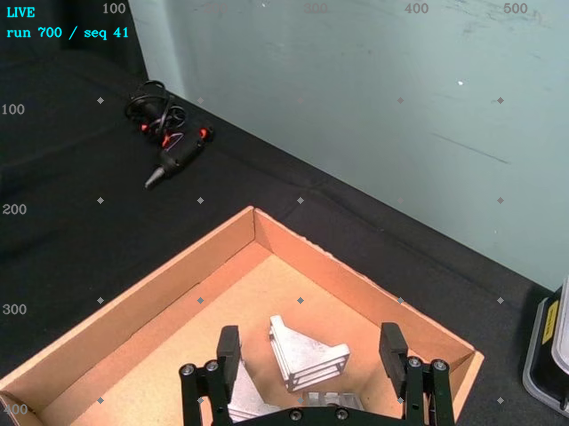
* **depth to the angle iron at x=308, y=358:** 8.3 inches
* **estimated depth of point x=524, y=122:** 18.7 inches
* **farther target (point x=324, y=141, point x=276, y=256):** point x=324, y=141
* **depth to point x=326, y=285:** 11.1 inches
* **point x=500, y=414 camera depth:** 8.9 inches
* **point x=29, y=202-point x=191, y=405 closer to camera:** point x=191, y=405
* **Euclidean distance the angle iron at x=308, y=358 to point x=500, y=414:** 5.3 inches
